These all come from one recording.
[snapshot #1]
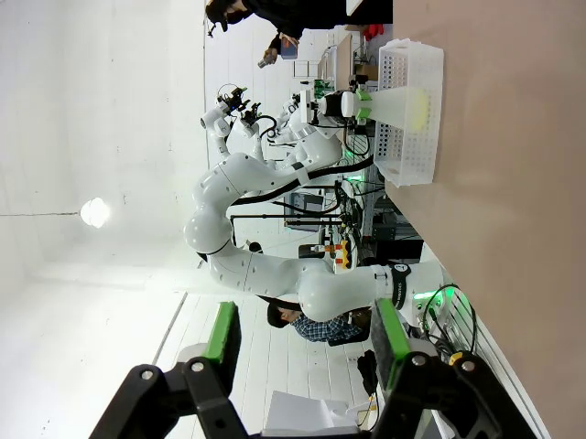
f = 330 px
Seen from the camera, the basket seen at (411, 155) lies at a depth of 0.60 metres.
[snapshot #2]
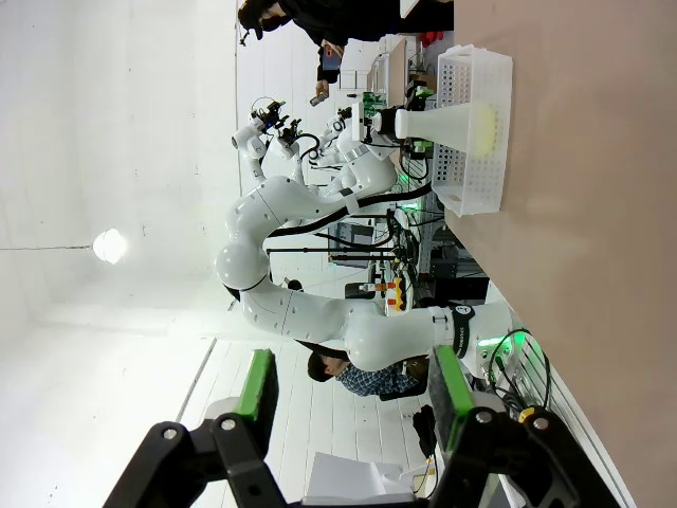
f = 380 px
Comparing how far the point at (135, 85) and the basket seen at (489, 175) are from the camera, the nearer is the basket seen at (489, 175).
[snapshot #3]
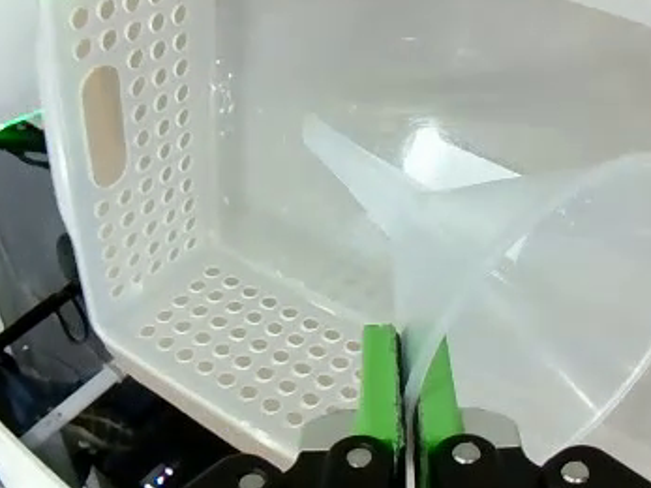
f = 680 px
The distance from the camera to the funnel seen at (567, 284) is 0.18 metres.
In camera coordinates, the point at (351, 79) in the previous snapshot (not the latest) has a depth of 3.95 metres.
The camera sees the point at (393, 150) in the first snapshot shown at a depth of 0.78 metres.
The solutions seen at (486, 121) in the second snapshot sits 0.55 metres from the camera.
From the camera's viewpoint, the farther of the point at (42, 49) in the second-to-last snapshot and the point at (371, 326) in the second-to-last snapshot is the point at (42, 49) in the second-to-last snapshot.
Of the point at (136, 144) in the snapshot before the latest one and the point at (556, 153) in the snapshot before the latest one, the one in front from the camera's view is the point at (556, 153) in the snapshot before the latest one.
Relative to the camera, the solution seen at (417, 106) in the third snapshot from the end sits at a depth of 0.55 metres.
